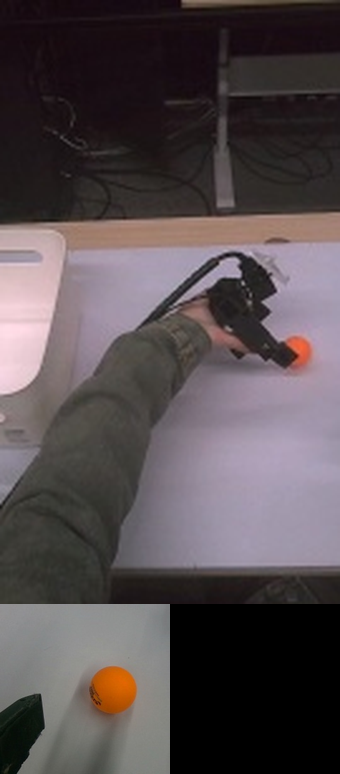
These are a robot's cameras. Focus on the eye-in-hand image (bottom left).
Before I do anything, I need to know how wide the ball near (114, 689) is. In centimetres, please. Just the number.

3.8

Please report the distance between the lens and the ball near (114, 689). In centimetres, please. Just the number.

11.8

